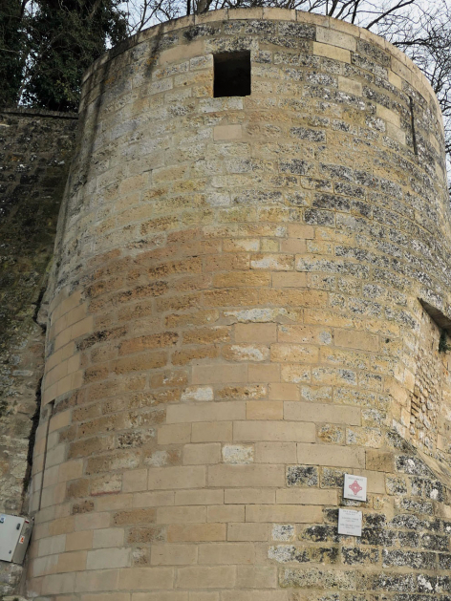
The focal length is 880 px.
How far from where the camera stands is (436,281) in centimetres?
792

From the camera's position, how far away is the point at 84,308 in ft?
25.0

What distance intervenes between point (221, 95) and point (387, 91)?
152 centimetres

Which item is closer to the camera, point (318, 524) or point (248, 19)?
point (318, 524)

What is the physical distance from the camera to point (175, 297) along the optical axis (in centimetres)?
701

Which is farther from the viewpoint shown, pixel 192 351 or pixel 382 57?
pixel 382 57

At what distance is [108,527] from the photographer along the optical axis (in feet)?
21.7

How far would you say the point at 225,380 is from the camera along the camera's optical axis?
21.7ft

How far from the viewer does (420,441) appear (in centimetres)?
732

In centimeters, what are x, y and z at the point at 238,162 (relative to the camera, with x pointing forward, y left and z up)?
(725, -11, 113)

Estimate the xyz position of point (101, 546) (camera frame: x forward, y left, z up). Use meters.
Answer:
(6.58, 0.92, -1.83)

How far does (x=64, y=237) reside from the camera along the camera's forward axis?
8.44m

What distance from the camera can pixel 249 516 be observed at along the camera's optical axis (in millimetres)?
6220

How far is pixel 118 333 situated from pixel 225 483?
1622 millimetres

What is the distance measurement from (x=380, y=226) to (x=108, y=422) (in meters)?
2.78

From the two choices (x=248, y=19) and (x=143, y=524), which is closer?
(x=143, y=524)

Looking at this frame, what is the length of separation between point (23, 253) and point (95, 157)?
2.18m

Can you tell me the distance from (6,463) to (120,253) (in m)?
2.41

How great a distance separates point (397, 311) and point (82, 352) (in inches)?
105

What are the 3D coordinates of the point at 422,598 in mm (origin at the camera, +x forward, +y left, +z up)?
(6342, -1433, -2166)

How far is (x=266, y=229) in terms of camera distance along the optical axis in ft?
23.0
